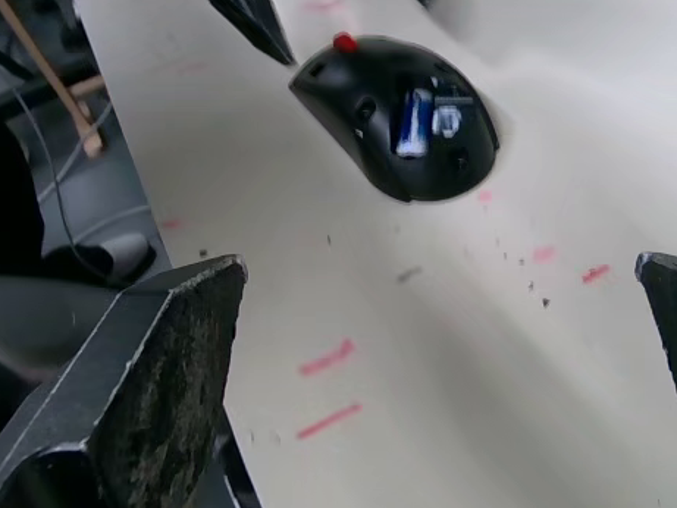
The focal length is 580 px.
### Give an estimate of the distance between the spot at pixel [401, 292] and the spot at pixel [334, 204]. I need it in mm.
53 mm

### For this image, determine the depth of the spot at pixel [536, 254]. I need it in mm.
206 mm

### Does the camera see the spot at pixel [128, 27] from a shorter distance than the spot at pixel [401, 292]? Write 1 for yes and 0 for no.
0

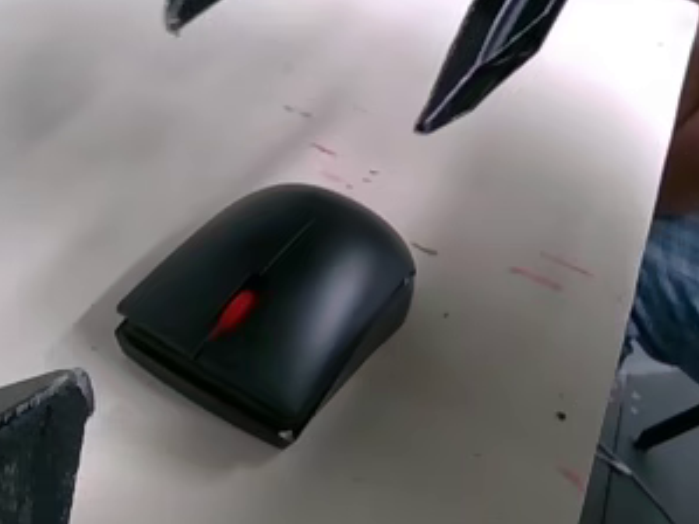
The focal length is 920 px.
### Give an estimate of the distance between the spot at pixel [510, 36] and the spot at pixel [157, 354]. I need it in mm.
121 mm

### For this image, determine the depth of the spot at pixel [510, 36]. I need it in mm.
242 mm

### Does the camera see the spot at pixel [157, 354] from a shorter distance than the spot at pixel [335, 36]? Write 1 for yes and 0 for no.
1

